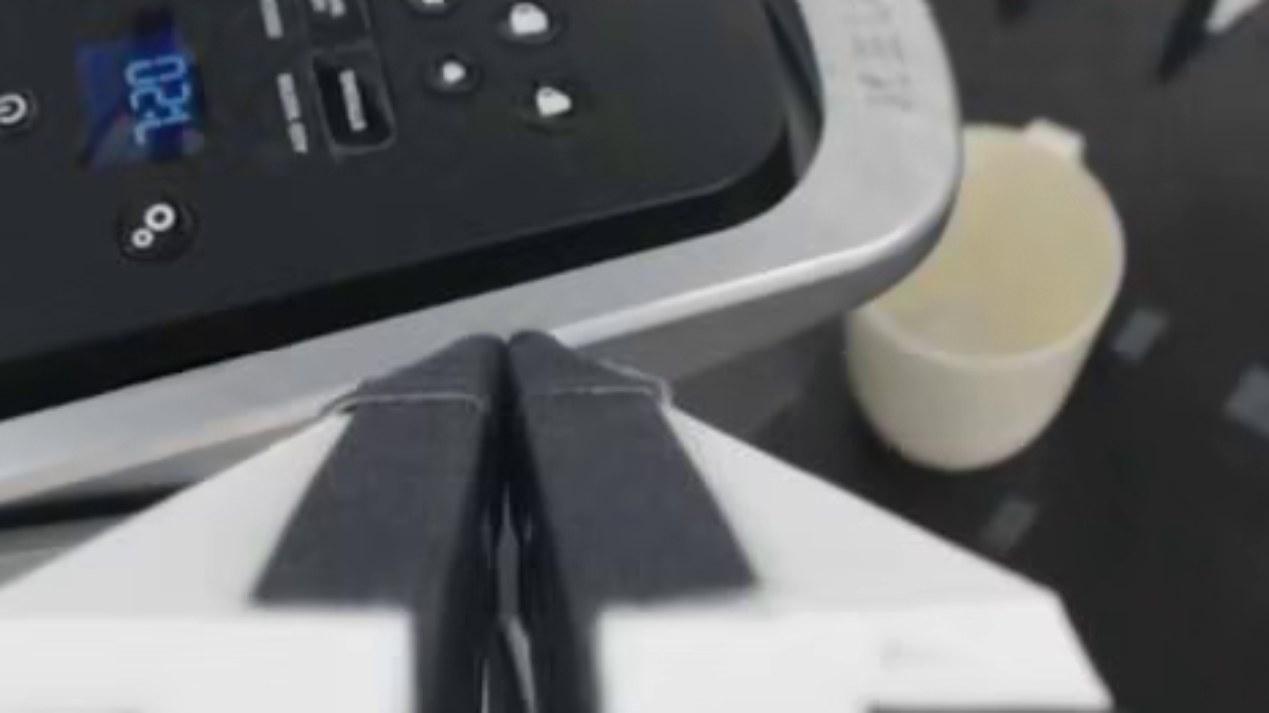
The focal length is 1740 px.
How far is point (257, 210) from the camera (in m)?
0.24
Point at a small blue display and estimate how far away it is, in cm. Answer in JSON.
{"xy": [142, 77], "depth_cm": 25.8}
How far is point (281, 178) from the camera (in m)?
0.25
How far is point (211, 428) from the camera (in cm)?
23.4
